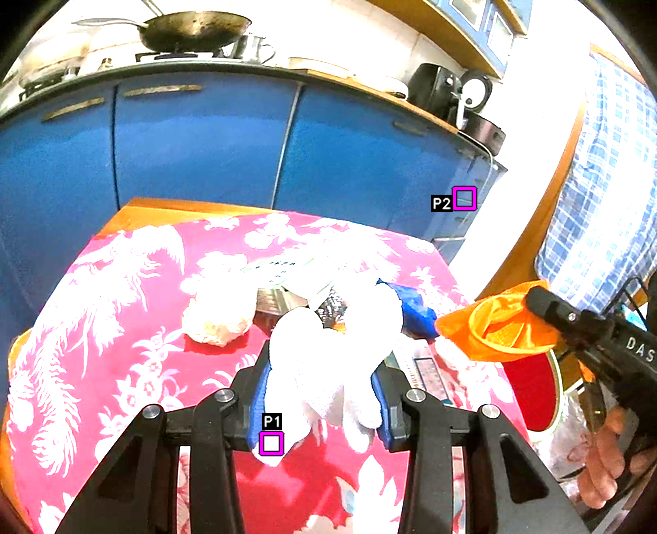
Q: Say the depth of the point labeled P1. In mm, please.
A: 78
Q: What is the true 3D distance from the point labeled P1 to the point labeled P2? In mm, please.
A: 1289
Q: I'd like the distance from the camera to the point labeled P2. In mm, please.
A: 1051
